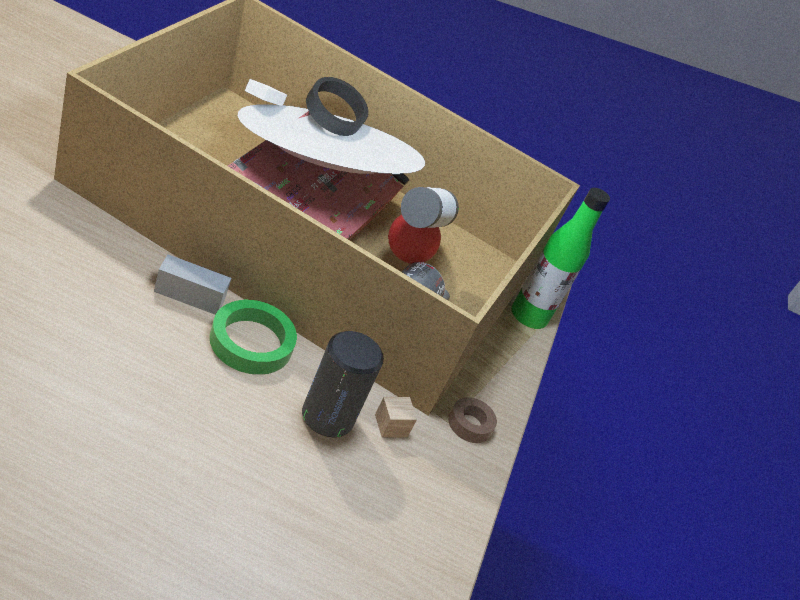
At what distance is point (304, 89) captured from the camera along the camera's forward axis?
1.555m

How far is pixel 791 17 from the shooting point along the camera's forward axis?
458.8 cm

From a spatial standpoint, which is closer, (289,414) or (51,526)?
(51,526)

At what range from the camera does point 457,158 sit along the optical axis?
4.905ft

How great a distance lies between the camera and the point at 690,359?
3.041m

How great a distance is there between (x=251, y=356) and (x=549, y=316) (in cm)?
46.9

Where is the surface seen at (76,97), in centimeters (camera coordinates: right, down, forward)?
(-40.8, -25.5, 123.5)

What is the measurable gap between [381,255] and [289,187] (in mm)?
181

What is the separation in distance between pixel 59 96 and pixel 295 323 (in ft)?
1.773

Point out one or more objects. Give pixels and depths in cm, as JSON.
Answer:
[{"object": "plate", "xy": [329, 144], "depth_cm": 138.6}]

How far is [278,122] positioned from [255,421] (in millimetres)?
470

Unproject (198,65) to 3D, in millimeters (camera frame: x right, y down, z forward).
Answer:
(-309, -360, 1504)

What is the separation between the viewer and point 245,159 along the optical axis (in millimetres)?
1323

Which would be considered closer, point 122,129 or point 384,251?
point 122,129

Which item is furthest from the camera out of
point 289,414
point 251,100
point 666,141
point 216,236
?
point 666,141

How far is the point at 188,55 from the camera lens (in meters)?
1.459

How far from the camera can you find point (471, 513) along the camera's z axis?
1150 mm

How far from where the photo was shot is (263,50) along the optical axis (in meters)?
1.553
